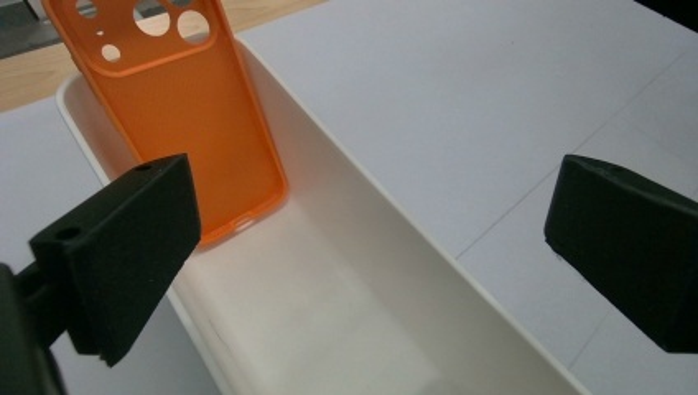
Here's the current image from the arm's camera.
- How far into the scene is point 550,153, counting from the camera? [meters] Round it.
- 0.31 meters.
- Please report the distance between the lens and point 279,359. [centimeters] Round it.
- 20 centimeters.
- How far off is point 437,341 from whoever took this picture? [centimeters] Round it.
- 19 centimeters.
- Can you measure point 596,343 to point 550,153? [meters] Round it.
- 0.16 meters.
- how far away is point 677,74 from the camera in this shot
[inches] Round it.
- 16 inches.
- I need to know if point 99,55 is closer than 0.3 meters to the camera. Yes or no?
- Yes.
